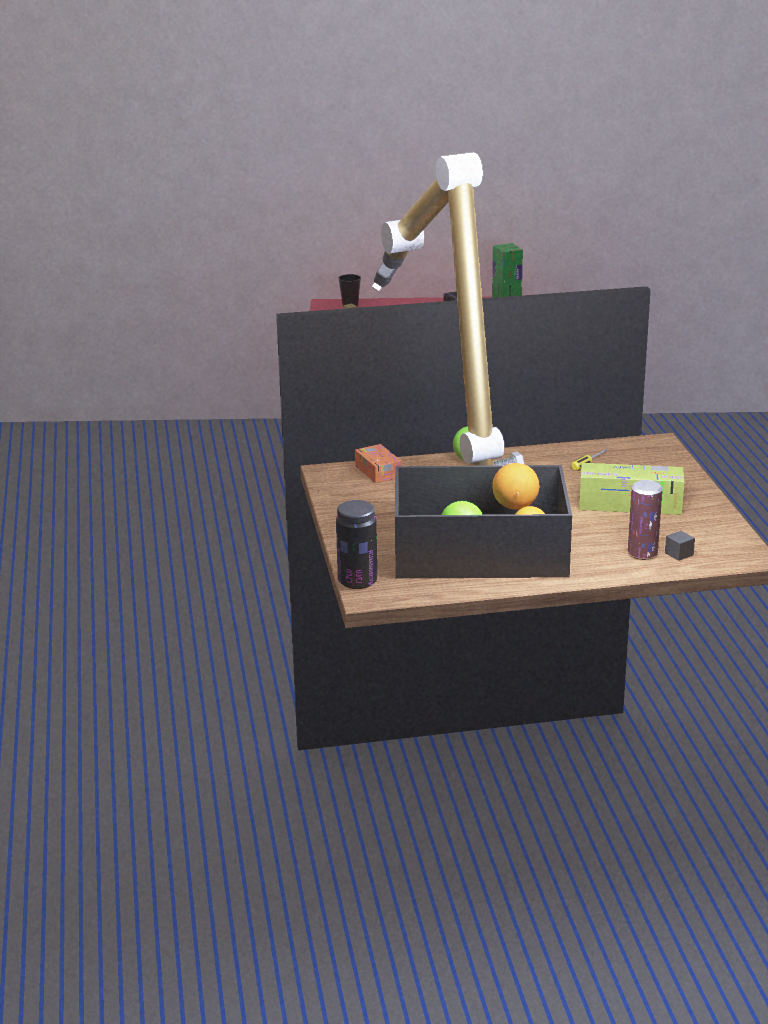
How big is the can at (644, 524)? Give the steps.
Actual size: about 14.1 cm
Opposite edges: (642, 559), (647, 480)
Size in pixels = sqrt((647 - 642)^2 + (559 - 480)^2) = 79 px
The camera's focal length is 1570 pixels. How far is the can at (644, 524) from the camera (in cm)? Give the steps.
Distance = focal length * actual size / size in pixels = 1570 * 14.1 / 79 = 280.2 cm
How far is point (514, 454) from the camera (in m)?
3.090
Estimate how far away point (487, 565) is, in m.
2.705
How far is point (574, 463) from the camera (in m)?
3.082
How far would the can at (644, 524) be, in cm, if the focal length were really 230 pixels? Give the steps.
Distance = focal length * actual size / size in pixels = 230 * 14.1 / 79 = 41.1 cm
